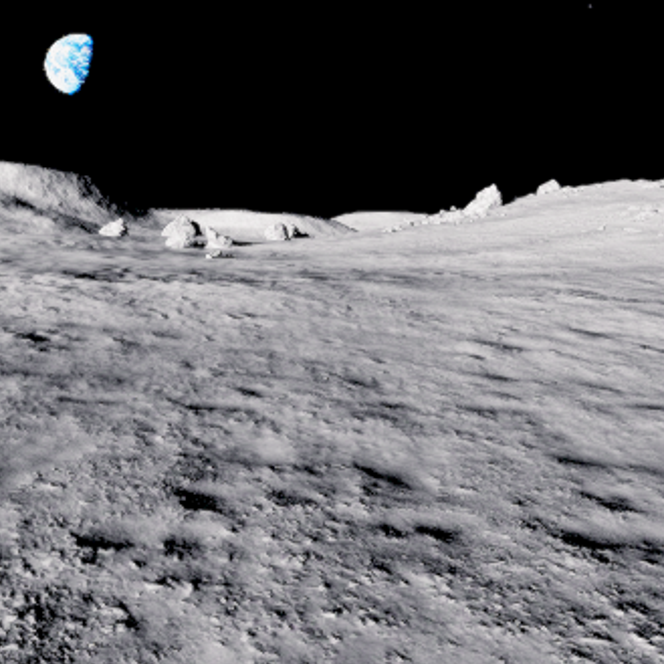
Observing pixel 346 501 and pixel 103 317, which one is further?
pixel 103 317

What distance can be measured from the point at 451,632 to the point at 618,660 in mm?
1064

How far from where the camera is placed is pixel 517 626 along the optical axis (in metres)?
4.51

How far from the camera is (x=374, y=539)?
5.76m

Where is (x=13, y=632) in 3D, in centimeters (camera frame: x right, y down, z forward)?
(-195, 184, 446)

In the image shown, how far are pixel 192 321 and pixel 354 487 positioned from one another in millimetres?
11187

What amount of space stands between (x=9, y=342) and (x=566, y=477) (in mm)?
11681

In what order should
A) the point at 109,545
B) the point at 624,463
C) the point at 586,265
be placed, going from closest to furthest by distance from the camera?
1. the point at 109,545
2. the point at 624,463
3. the point at 586,265

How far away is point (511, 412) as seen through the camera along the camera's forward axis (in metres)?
9.68

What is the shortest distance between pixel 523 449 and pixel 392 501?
2.42m

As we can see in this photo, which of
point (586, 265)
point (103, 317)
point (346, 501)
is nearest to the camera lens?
point (346, 501)

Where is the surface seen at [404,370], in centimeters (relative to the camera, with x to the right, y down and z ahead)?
(142, 68, 1225)

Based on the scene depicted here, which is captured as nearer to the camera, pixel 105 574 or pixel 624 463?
pixel 105 574

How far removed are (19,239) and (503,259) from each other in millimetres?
48166

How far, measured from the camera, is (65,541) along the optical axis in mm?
5669

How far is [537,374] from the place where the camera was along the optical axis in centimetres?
1207

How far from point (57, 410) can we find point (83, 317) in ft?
28.3

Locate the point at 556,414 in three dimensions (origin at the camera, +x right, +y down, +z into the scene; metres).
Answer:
(3.40, 1.22, 9.59)

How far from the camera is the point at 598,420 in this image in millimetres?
9324

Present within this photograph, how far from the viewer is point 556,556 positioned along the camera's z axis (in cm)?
549

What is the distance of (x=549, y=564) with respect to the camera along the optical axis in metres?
5.36

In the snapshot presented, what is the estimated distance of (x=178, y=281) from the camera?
27299mm

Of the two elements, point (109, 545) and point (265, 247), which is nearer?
point (109, 545)
